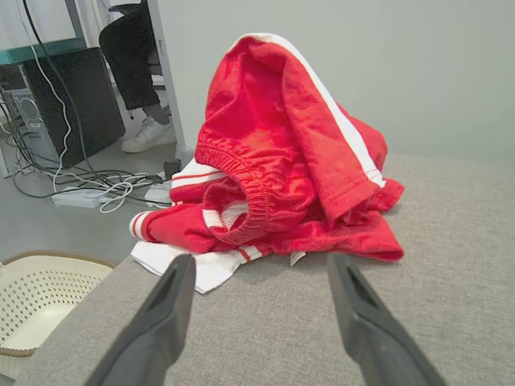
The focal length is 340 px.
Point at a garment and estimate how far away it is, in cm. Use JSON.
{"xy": [283, 191], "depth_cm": 25.1}
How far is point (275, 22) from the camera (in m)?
0.671
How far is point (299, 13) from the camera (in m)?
0.646
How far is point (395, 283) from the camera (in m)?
0.239
